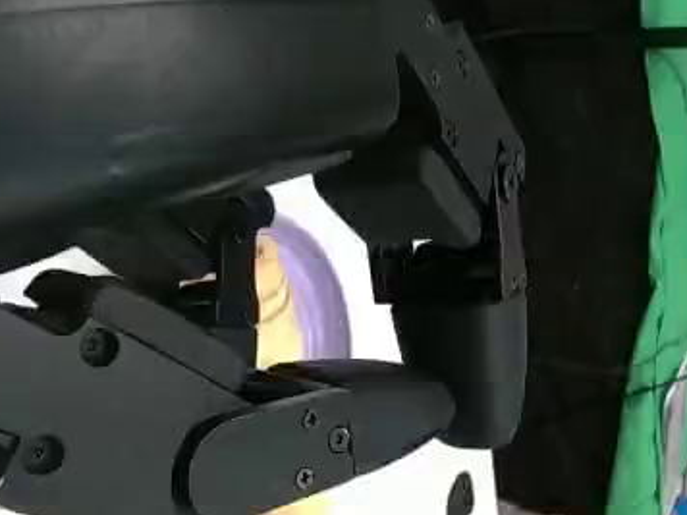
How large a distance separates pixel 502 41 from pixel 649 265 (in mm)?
331

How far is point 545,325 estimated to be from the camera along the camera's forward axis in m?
1.035

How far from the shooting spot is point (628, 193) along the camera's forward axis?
0.924 metres

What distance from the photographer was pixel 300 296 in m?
0.487

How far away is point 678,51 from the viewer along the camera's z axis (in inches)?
35.15

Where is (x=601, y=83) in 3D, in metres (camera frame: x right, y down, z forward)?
(0.310, -0.209, 0.909)

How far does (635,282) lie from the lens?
94.8 cm

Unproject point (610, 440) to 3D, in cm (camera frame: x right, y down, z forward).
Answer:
(37.6, 25.9, 102.6)

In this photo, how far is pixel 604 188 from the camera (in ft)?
3.077

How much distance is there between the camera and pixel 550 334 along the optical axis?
3.390ft

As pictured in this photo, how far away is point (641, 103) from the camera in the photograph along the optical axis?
89.0 centimetres

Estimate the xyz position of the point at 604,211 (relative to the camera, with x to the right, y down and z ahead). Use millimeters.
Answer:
(330, -59, 945)

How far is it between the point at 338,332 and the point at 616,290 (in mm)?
596

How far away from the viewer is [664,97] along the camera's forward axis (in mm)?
908
